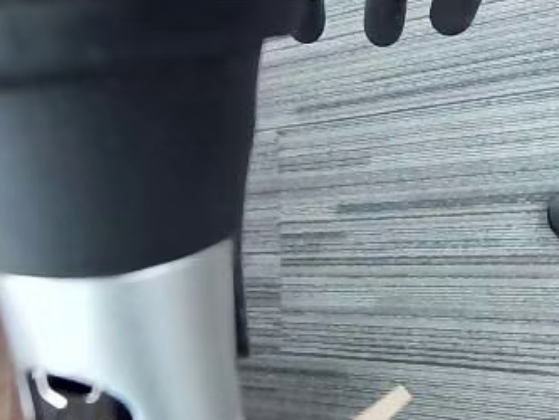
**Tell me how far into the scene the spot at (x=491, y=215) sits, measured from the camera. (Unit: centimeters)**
56.8 centimetres

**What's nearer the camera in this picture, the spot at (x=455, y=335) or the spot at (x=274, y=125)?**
the spot at (x=455, y=335)

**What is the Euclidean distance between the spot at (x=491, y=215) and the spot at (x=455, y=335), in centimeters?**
14.4 centimetres

